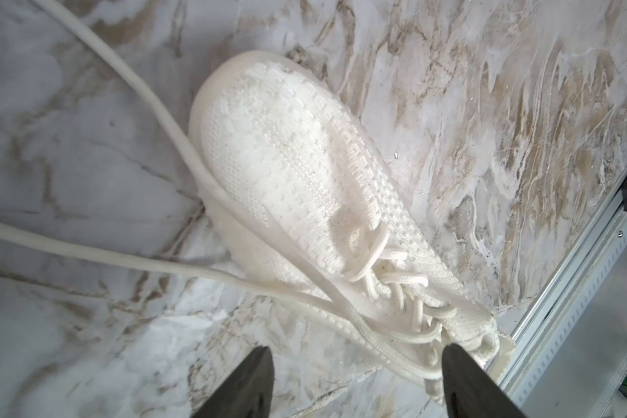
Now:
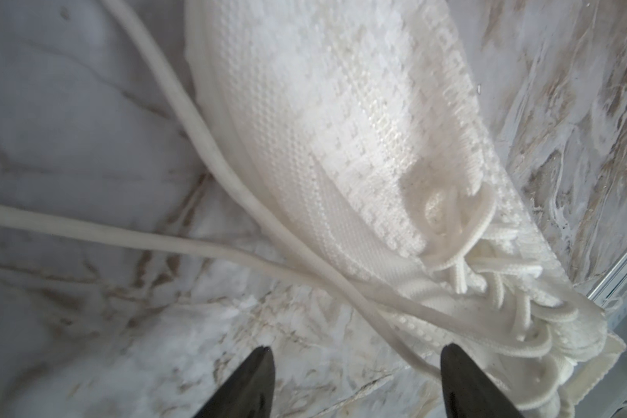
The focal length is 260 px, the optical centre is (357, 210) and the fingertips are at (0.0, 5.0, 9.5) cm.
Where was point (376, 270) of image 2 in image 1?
[314, 284]
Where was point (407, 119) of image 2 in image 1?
[331, 181]
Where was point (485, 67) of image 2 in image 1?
[399, 140]
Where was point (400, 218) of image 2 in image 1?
[327, 246]
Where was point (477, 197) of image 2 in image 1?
[376, 231]
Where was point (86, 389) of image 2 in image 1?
[83, 387]
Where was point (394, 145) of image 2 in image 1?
[323, 197]
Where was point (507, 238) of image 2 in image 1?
[399, 258]
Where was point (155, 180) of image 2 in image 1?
[156, 222]
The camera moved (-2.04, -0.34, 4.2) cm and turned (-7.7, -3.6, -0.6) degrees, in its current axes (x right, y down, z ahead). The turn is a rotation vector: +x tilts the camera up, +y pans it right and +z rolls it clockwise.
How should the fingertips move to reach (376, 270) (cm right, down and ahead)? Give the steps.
Match in image 1: (314, 284)
Lens distortion: small
Without the rotation = (314, 284) rotated by (7.7, 3.6, 0.6) degrees = (331, 247)
Disparity in x = 331 − 376 = -45 px
Pixels from centre = 331 − 357 = -26 px
Depth = (focal length × move right − pixels from centre × move ahead) / disparity = (260 × (-2.04) − (-26) × 4.2) / (-45) = (-530.4 − (-109.2)) / (-45) = -421.2 / (-45) = 9.4 cm
Right of the camera ≈ 0.7 cm
Down from the camera ≈ 2.0 cm
From the fingertips = (right, down, depth) − fingertips = (0.7, 2.0, 9.4) − (0.0, 5.0, 9.5) = (0.7, -3.0, -0.1) cm
If I closed now, would that point be between the fingertips? no
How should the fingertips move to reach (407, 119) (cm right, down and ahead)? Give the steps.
Match in image 1: (331, 181)
Lens distortion: small
Without the rotation = (331, 181) rotated by (7.7, 3.6, 0.6) degrees = (348, 145)
Disparity in x = 348 − 407 = -59 px
Pixels from centre = 348 − 357 = -9 px
Depth = (focal length × move right − pixels from centre × move ahead) / disparity = (260 × (-2.04) − (-9) × 4.2) / (-59) = (-530.4 − (-37.8)) / (-59) = -492.6 / (-59) = 8.3 cm
Right of the camera = (x − centre x) × depth / focal length = (407 − 357) × 8.3 / 260 = 1.6 cm
Down from the camera = (y − centre y) × depth / focal length = (119 − 210) × 8.3 / 260 = -2.9 cm
From the fingertips = (right, down, depth) − fingertips = (1.6, -2.9, 8.3) − (0.0, 5.0, 9.5) = (1.6, -7.9, -1.2) cm
If I closed now, would that point be between the fingertips? no
